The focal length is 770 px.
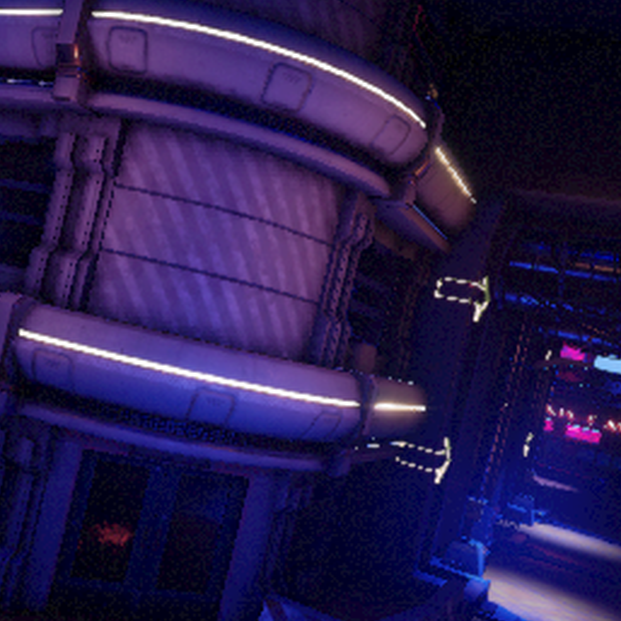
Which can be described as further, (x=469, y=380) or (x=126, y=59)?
(x=469, y=380)

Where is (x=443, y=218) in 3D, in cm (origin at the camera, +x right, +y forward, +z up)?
(267, 1666, 189)

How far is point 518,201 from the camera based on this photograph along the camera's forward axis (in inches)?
732

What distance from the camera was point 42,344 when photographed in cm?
1059

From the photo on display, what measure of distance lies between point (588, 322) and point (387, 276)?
659cm

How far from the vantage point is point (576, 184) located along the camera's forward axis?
55.3ft

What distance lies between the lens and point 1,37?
37.9 ft

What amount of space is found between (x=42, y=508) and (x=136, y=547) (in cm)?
167

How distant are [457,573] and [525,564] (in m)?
6.17

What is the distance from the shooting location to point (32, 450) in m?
11.2

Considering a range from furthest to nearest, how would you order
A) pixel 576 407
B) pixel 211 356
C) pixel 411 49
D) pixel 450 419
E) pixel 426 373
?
pixel 576 407, pixel 450 419, pixel 426 373, pixel 411 49, pixel 211 356

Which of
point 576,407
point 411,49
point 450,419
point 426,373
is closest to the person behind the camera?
point 411,49

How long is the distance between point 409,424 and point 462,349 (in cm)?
237

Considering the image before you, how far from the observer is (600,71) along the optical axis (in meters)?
17.2

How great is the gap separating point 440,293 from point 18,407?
10145 mm

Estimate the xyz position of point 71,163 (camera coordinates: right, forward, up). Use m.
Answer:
(-3.74, 11.68, 2.27)

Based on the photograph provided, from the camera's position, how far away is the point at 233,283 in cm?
1182

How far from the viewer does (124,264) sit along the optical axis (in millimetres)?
11540

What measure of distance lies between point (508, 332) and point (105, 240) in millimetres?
17220

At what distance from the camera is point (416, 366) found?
17894 millimetres

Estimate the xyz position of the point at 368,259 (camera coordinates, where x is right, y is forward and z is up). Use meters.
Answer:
(1.07, 15.75, 0.99)

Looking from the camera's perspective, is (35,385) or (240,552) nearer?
(35,385)

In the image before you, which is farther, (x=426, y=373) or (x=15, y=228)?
(x=426, y=373)
